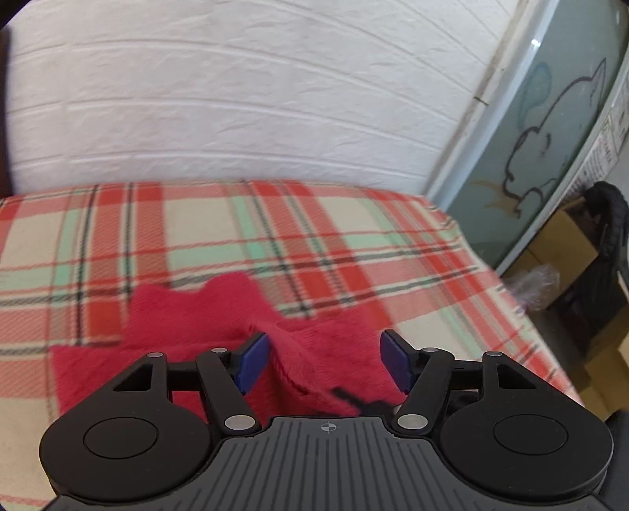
Tell me how far into the scene the spot at pixel (552, 362) sits, measured from the camera. A rough figure will do. About 34 centimetres
Camera-to-spot at pixel (430, 113) range? A rough figure will do. About 50 centimetres
At what distance from the camera does the spot at pixel (432, 417) appear? A rough figure will do. About 6 centimetres
So how far is the spot at pixel (552, 362) from the spot at pixel (172, 263)? A rough figure will do. About 52 centimetres
Depth to the spot at pixel (333, 35), please. A rough figure will do. About 31 centimetres
farther from camera: the spot at pixel (172, 263) or the spot at pixel (351, 65)? The spot at pixel (351, 65)
